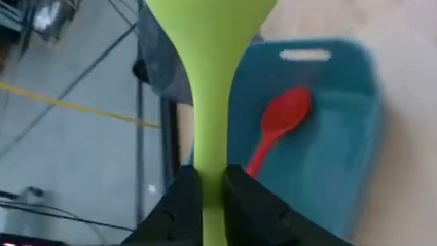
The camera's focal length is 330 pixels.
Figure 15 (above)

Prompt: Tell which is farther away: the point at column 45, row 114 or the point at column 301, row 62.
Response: The point at column 45, row 114

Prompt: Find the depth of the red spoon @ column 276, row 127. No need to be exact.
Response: Approximately 0.3 metres

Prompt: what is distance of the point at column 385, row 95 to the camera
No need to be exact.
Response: Approximately 0.3 metres

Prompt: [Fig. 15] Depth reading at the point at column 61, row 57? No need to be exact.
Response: Approximately 3.8 metres

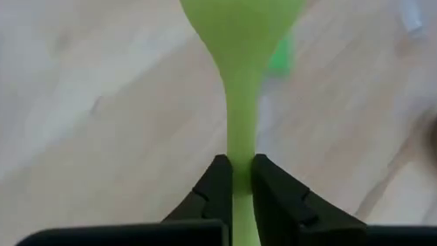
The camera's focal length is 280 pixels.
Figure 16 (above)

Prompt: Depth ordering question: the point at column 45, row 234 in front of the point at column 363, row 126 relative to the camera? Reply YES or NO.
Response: YES

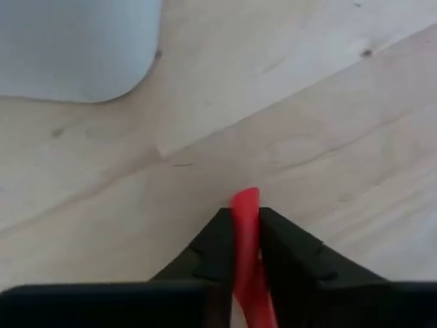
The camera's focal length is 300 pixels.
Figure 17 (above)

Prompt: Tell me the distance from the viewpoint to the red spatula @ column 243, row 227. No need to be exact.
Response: Approximately 0.1 metres

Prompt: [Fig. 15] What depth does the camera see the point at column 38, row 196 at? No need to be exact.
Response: Approximately 2.8 metres

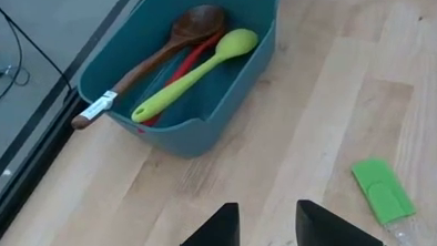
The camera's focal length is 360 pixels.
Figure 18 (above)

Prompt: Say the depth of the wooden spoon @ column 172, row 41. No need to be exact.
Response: Approximately 0.4 metres

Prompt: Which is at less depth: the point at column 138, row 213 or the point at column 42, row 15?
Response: The point at column 138, row 213

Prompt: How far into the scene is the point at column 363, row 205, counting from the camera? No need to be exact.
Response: Approximately 0.3 metres

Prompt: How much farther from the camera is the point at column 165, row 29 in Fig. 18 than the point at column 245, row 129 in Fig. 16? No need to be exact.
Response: 0.3 metres

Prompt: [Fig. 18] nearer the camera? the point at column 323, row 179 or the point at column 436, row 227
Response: The point at column 436, row 227

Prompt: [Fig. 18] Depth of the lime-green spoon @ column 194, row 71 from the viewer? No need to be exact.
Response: Approximately 0.4 metres

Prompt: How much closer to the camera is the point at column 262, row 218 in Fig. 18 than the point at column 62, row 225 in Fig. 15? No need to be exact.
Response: 2.0 metres

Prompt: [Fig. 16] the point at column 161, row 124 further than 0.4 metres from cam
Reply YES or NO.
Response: NO

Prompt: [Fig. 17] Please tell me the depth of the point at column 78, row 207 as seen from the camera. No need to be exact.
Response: Approximately 0.1 metres

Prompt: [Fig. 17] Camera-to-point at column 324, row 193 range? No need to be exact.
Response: Approximately 0.1 metres

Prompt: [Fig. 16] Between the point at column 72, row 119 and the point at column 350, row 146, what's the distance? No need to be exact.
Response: Approximately 0.2 metres

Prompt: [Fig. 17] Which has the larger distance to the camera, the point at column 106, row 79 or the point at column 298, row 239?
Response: The point at column 106, row 79

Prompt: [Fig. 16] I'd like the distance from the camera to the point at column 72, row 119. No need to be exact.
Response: Approximately 0.2 metres

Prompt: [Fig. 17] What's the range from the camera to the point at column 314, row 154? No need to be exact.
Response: Approximately 0.1 metres

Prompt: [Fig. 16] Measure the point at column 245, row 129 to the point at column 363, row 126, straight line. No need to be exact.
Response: Approximately 0.2 metres

